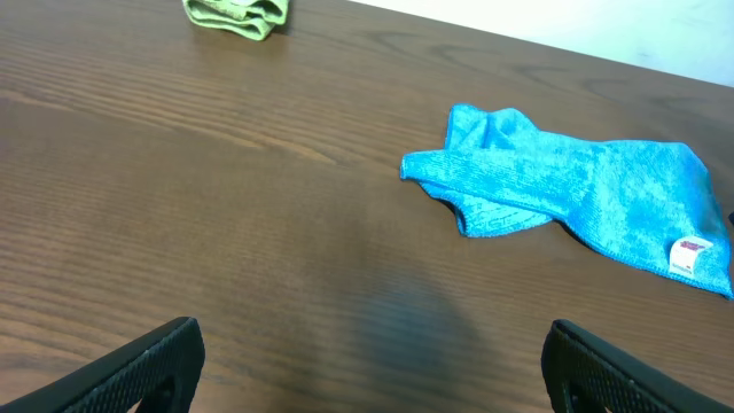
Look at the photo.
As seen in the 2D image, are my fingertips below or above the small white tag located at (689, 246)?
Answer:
Below
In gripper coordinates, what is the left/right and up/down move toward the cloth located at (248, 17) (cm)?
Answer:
Left by 13.5 centimetres, then up by 8.0 centimetres
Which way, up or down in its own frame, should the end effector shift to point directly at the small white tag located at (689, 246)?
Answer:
Down
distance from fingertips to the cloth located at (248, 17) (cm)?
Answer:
41.8 centimetres
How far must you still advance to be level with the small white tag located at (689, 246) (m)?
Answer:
0.186 metres
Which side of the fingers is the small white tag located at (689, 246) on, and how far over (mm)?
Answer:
Right by 261 millimetres
